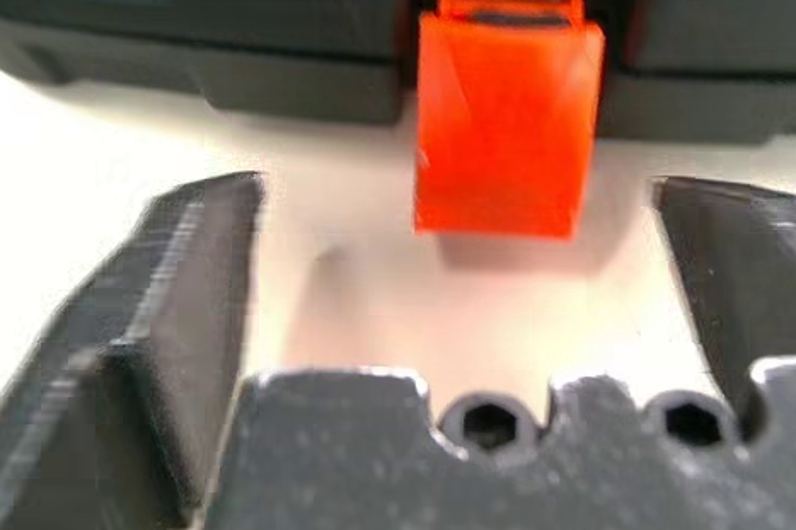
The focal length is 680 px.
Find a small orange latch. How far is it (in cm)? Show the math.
Position in the image: (507, 120)
Edge pixels: (417, 110), (599, 117)
Size in the image = sqrt((599 - 417)^2 + (117 - 110)^2) = 182 px
True size ≈ 2.6 cm
Distance = focal length * true size / size in the image = 680 * 2.6 / 182 = 9.7 cm
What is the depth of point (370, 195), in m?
0.127
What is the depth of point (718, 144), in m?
0.125
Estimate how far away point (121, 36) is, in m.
0.110
